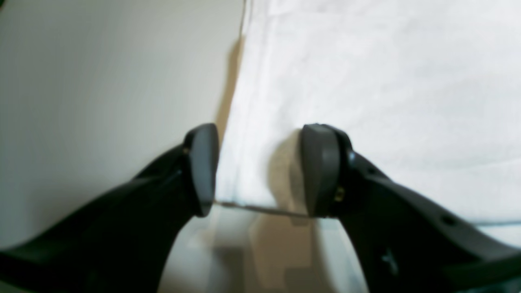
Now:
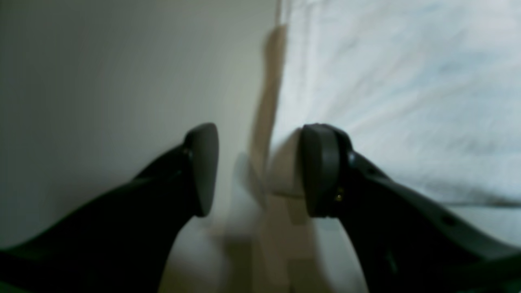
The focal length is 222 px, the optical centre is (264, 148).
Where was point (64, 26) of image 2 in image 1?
[24, 61]
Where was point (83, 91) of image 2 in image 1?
[38, 133]
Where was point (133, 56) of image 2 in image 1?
[93, 99]
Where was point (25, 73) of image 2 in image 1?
out of view
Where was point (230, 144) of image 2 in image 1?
hidden
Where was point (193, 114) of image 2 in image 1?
hidden
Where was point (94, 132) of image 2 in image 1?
[48, 181]
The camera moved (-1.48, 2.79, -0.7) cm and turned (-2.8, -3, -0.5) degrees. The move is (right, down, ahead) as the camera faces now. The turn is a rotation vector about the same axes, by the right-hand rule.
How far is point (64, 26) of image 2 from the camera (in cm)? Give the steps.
Match in image 1: (24, 61)
Lens distortion: too large to triangulate
Depth ≈ 22.0 cm
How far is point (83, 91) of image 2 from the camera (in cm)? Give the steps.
Match in image 1: (38, 133)
Lens distortion: small
With the camera's turn undone = (38, 133) rotated by (2.8, 3, 0.5) degrees = (60, 121)
Parallax in y = 121 − 91 = 30 px
Pixels from centre = 121 − 148 = -27 px
Depth = (focal length × move down − pixels from centre × move ahead) / parallax = (222 × 2.79 − (-27) × (-0.7)) / 30 = (619.38 − 18.9) / 30 = 600.48 / 30 = 20.0 cm
